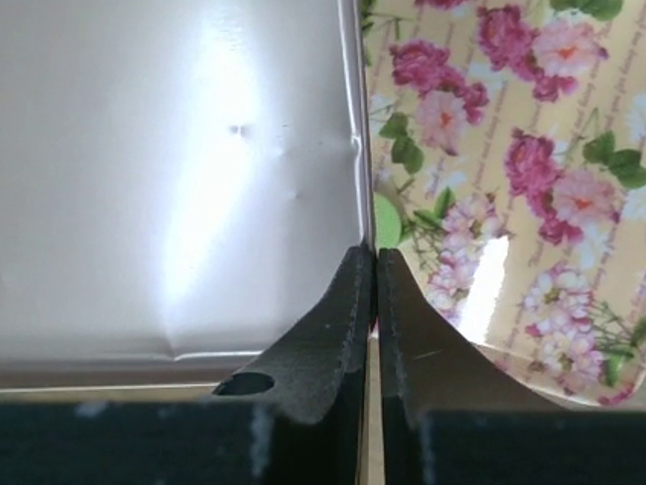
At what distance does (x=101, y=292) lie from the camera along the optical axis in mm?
190

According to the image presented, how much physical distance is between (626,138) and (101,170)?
26.1 cm

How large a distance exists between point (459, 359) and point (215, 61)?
127 millimetres

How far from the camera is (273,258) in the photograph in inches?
7.14

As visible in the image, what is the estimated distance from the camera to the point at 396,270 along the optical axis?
5.06 inches

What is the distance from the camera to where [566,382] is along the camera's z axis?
1.009 ft

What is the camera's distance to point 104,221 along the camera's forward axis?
0.188 m

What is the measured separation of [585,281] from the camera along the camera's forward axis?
0.310m

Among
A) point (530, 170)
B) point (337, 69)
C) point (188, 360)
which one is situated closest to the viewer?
point (337, 69)

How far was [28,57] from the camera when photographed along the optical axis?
181mm

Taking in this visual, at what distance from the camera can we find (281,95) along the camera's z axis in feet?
0.564

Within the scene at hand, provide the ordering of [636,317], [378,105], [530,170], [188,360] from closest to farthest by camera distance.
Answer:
[188,360], [636,317], [530,170], [378,105]

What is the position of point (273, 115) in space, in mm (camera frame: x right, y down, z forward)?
(-14, -36, 174)

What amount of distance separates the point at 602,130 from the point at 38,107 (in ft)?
0.879

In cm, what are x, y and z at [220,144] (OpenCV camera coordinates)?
(-3.0, -2.9, 18.0)

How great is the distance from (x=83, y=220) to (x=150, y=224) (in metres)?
0.021

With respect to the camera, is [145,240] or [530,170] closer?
[145,240]

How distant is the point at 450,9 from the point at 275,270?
23.7cm

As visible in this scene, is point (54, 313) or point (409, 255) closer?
point (54, 313)

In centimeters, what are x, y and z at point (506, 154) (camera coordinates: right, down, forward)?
(10.3, -4.9, 32.9)

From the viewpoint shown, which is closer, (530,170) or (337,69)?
(337,69)

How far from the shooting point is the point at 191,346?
0.188 m

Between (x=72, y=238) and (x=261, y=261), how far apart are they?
0.059 meters
